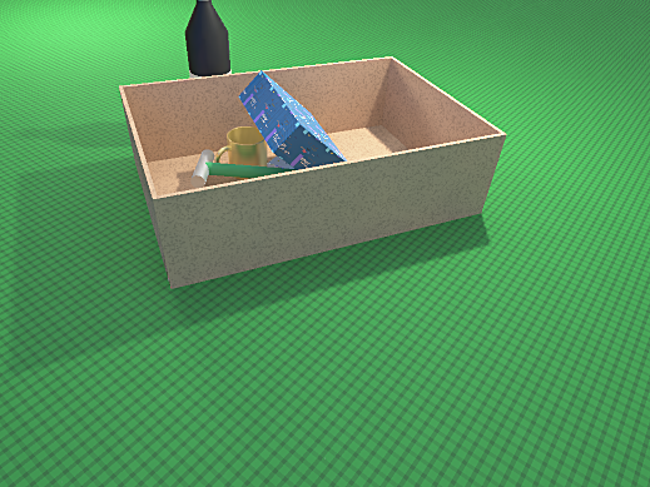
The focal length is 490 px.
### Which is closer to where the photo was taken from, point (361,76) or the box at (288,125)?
the box at (288,125)

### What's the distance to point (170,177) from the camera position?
39.7 in

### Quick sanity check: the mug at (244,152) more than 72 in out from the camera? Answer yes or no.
no

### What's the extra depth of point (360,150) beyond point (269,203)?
15.3 in

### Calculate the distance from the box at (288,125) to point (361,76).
14.9 in

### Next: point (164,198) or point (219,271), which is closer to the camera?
point (164,198)

